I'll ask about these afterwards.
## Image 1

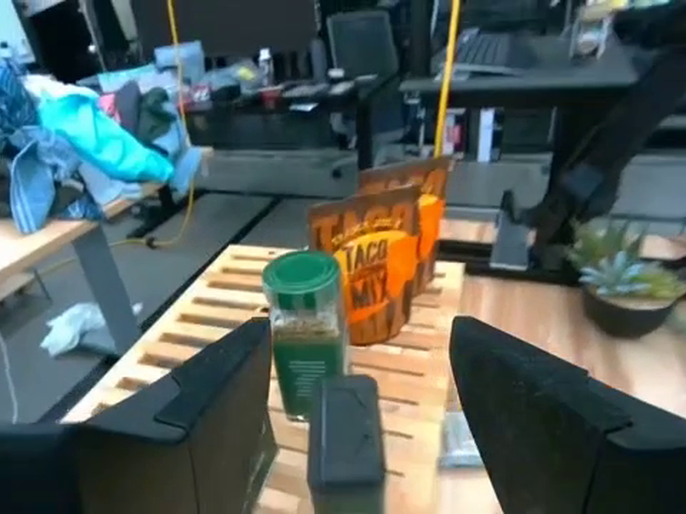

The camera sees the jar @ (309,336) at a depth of 270 millimeters.
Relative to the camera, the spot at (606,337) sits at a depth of 625 millimeters.
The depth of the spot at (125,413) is 60 millimeters.
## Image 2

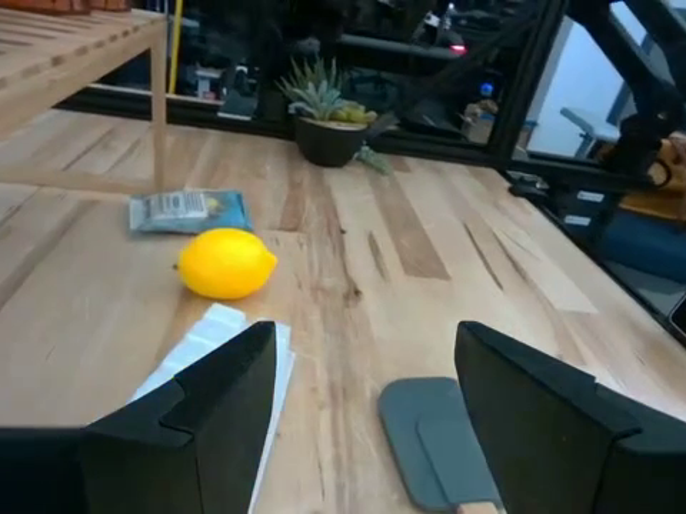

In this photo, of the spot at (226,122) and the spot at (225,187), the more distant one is the spot at (226,122).
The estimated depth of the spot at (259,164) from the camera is 634 millimeters.
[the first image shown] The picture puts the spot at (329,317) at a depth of 270 millimeters.
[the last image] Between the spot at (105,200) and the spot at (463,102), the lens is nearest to the spot at (105,200).
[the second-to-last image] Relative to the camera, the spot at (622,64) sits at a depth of 1035 millimeters.
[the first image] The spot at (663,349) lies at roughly 601 millimeters from the camera.
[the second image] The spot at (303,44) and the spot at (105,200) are 355 millimeters apart.
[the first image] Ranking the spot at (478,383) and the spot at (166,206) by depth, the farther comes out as the spot at (166,206).
